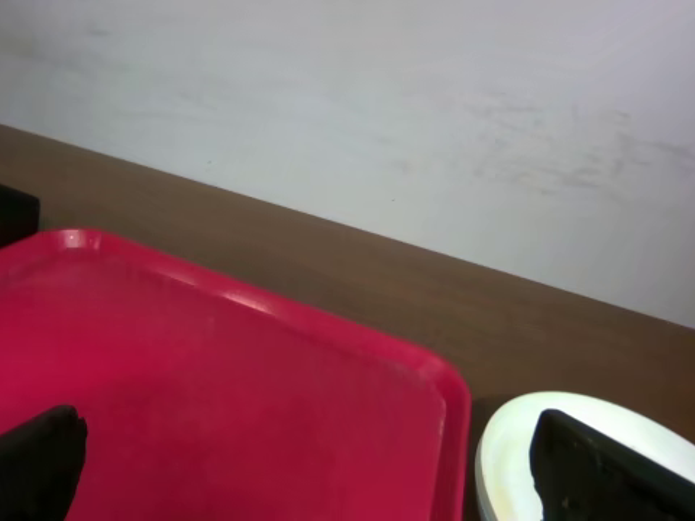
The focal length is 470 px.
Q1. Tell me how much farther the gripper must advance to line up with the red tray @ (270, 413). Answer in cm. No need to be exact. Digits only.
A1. 18

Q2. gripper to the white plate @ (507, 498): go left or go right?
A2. right

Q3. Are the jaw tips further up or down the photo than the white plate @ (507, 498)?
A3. up

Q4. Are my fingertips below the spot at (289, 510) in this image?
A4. no

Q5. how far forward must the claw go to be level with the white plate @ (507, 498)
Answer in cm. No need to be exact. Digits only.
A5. 13

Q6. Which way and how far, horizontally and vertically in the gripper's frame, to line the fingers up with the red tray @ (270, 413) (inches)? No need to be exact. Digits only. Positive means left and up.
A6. 1, -6

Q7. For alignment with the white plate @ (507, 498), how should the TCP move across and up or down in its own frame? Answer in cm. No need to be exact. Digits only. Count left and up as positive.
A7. -12, -18

